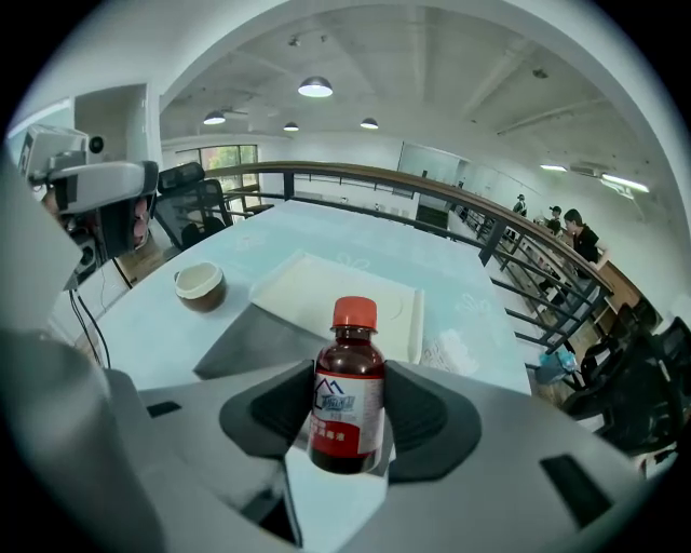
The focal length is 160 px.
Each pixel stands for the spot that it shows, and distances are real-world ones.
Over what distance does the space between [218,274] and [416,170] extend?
7.11 meters

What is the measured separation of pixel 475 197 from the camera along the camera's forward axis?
658mm

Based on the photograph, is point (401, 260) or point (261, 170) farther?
point (261, 170)

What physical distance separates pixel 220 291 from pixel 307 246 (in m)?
0.28

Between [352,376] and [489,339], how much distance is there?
15.60 inches

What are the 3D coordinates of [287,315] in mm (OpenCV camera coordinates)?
(-81, 50, 211)

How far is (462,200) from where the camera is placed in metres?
0.68

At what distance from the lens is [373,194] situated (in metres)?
5.68

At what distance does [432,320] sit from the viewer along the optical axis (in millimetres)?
325

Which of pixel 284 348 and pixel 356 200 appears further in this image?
pixel 356 200

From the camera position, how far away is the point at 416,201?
5.40 metres

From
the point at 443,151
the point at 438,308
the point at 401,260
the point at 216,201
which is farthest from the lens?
the point at 443,151

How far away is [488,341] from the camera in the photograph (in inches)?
11.25

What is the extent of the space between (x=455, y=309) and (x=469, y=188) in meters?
7.51

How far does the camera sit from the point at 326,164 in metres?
0.84

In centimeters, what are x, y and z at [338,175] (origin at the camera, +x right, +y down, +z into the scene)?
(-5.0, -60.4, 85.5)

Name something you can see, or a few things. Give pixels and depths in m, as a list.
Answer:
- white-and-red label (346, 412): 0.072 m

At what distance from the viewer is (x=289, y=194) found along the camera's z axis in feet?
3.34
